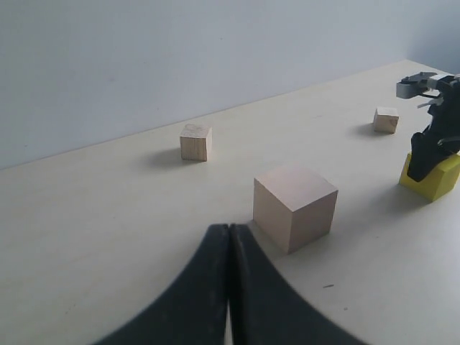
I'm curious, is the smaller pale wood cube located at 195,142 narrower than 70 mm? Yes.
in this photo, which way does the tiny pale cube located at 386,119 have to slide to end up at the smaller pale wood cube located at 195,142: right or left? Left.
In this photo, would you say the yellow cube located at 435,177 is down or up from the tiny pale cube located at 386,119? Down.
